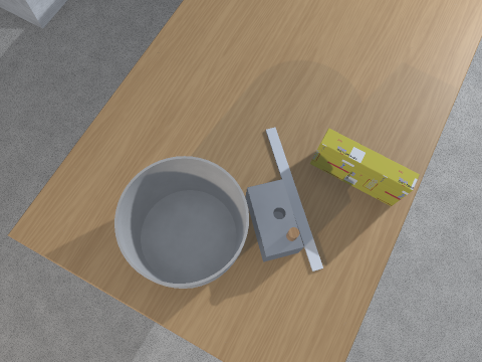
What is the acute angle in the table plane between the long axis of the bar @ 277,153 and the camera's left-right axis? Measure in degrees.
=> 74°
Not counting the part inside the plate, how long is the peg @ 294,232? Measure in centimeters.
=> 2.3 cm
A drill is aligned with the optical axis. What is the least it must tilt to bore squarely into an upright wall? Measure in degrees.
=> 71°
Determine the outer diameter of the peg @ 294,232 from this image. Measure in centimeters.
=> 1.6 cm
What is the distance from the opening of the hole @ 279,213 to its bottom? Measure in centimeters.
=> 2.4 cm
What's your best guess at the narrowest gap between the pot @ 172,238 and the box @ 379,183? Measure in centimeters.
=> 15.0 cm
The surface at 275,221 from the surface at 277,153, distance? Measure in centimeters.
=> 14.2 cm
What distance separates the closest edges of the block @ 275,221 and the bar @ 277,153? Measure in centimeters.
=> 1.0 cm
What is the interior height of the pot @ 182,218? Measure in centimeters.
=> 11.4 cm
